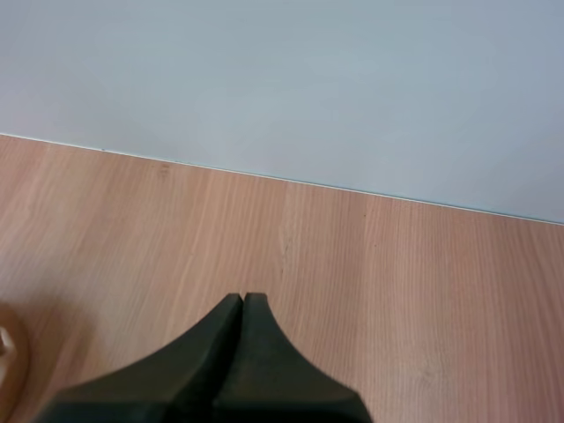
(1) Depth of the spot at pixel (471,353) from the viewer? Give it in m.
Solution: Maybe 0.285 m.
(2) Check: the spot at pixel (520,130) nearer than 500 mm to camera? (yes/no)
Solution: yes
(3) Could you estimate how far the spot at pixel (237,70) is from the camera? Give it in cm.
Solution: Looks like 23.4 cm.
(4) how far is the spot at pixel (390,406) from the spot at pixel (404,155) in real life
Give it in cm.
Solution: My estimate is 20.3 cm.
